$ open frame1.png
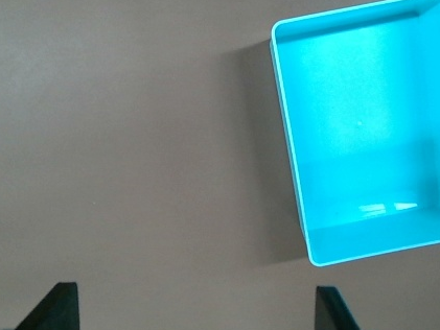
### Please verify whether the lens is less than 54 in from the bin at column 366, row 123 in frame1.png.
Yes

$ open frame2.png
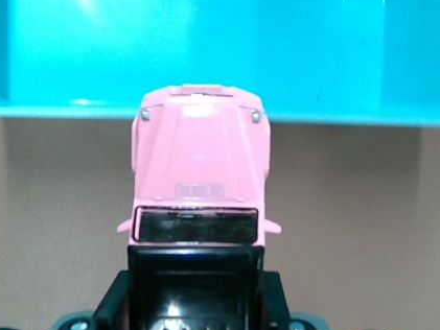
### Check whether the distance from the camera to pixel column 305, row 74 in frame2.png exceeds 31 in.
No

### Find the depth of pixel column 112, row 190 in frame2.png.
About 12.3 in

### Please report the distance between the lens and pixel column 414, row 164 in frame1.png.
About 24.2 in

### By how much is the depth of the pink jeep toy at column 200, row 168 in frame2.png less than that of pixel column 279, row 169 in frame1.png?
18.4 in

